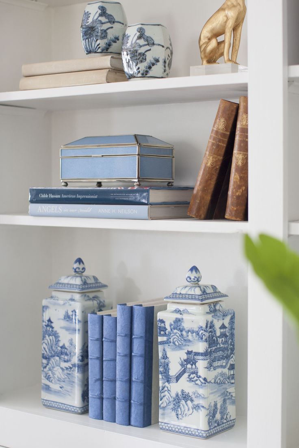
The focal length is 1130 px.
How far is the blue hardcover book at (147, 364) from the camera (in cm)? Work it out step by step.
Endpoints: (148, 303), (145, 427)
True span ~ 28.2 cm
Span in the image = sqrt((148 - 145)**2 + (427 - 303)**2) = 124 px
Depth = focal length * true span / span in the image = 1130 * 28.2 / 124 = 257.0 cm
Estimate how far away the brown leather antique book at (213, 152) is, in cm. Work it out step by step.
Endpoints: (235, 103), (201, 220)
True span ~ 26.7 cm
Span in the image = sqrt((235 - 201)**2 + (220 - 103)**2) = 122 px
Depth = focal length * true span / span in the image = 1130 * 26.7 / 122 = 247.3 cm
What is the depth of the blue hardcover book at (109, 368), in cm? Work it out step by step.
Endpoints: (109, 315), (109, 421)
True span ~ 24.7 cm
Span in the image = 421 - 315 = 106 px
Depth = focal length * true span / span in the image = 1130 * 24.7 / 106 = 263.3 cm
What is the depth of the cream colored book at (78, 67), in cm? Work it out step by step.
Endpoints: (21, 68), (122, 62)
True span ~ 23.3 cm
Span in the image = sqrt((122 - 21)**2 + (68 - 62)**2) = 101 px
Depth = focal length * true span / span in the image = 1130 * 23.3 / 101 = 260.7 cm
